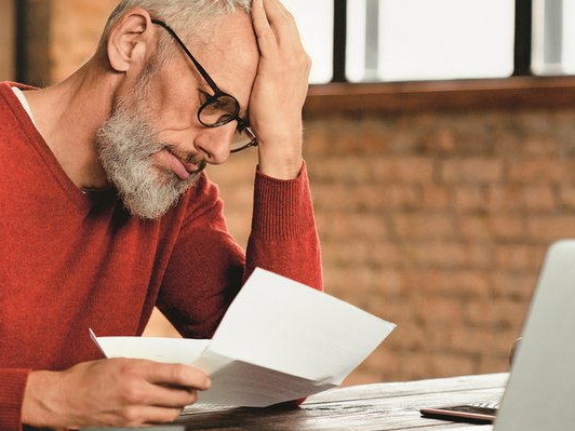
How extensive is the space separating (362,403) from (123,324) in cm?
37

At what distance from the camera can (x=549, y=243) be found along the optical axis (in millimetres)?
3966

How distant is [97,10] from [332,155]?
1293mm

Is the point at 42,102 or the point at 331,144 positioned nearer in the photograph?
the point at 42,102

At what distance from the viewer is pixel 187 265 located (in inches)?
79.6

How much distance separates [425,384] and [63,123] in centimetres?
68

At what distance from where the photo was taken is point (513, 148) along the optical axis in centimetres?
404

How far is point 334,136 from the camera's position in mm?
4534

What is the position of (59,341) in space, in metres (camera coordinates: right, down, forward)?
(-0.31, 0.17, 1.75)

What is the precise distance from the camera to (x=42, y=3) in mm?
5361

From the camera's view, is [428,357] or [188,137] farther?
[428,357]

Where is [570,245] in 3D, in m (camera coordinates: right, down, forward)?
(0.24, 0.03, 1.11)

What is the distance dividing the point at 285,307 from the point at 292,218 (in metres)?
0.53

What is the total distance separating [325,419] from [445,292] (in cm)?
264

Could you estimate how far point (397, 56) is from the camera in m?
4.43

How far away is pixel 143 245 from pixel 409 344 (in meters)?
2.53

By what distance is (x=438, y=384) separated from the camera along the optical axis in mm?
1990

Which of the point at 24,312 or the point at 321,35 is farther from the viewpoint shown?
the point at 321,35

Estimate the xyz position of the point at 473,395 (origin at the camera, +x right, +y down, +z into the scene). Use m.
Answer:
(0.26, 0.26, 1.85)

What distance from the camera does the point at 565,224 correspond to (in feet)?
12.8

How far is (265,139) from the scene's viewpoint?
6.15 feet
